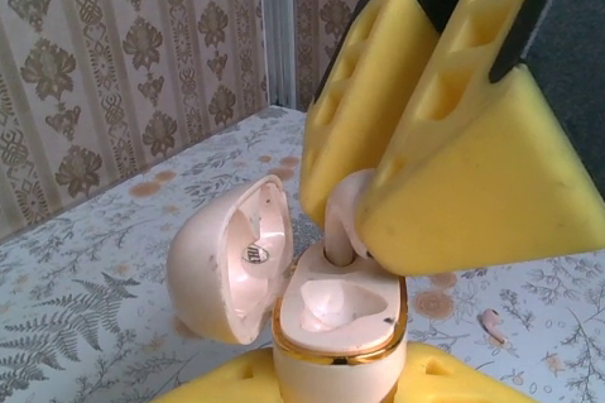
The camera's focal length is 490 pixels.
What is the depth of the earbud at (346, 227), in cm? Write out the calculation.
Actual span ≈ 1.7 cm
Endpoints: (345, 266), (349, 175)
Apparent span = sqrt((349 - 345)^2 + (266 - 175)^2) = 91 px
Distance = focal length * actual span / apparent span = 490 * 1.7 / 91 = 9.2 cm
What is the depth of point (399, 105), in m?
0.118
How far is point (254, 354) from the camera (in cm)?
8.2
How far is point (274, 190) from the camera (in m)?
0.109
